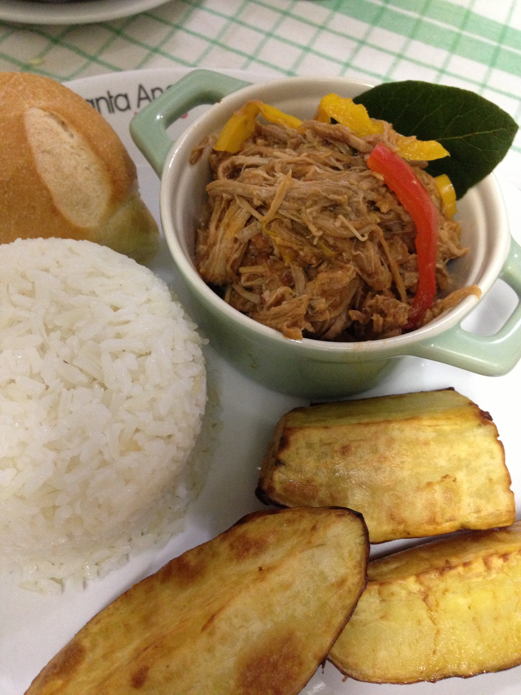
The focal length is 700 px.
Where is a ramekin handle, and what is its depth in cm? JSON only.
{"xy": [174, 109], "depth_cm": 22.3}
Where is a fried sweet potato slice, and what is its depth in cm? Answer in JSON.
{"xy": [392, 464], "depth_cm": 19.5}
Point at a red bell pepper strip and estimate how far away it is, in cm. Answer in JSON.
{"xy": [420, 219], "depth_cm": 20.5}
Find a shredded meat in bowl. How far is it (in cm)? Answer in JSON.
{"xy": [317, 234], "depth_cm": 19.8}
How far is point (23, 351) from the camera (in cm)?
20.3
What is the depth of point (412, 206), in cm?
20.4
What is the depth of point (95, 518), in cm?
20.0
